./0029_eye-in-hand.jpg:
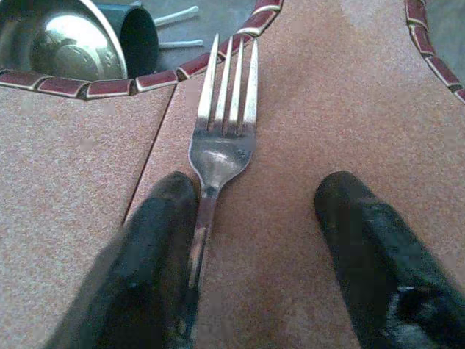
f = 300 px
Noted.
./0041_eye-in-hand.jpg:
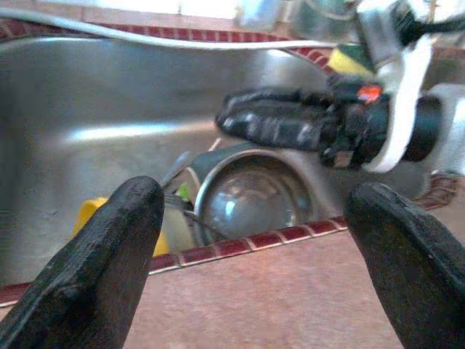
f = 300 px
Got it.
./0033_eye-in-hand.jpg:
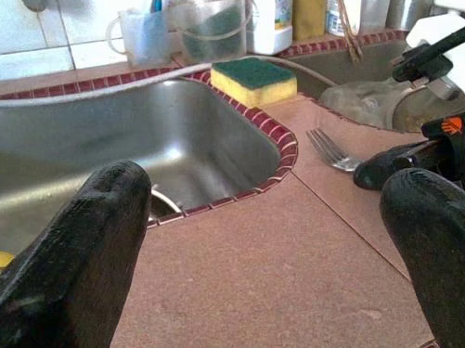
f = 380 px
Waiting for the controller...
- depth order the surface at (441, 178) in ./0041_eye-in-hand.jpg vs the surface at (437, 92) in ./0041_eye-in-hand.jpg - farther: The surface at (441, 178) in ./0041_eye-in-hand.jpg.
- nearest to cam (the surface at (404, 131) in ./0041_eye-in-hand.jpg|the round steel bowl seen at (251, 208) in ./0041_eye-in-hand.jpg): The surface at (404, 131) in ./0041_eye-in-hand.jpg.
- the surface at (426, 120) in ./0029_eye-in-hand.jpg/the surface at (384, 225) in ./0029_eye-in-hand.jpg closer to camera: The surface at (384, 225) in ./0029_eye-in-hand.jpg.
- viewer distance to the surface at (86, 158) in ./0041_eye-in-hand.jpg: 396 mm.
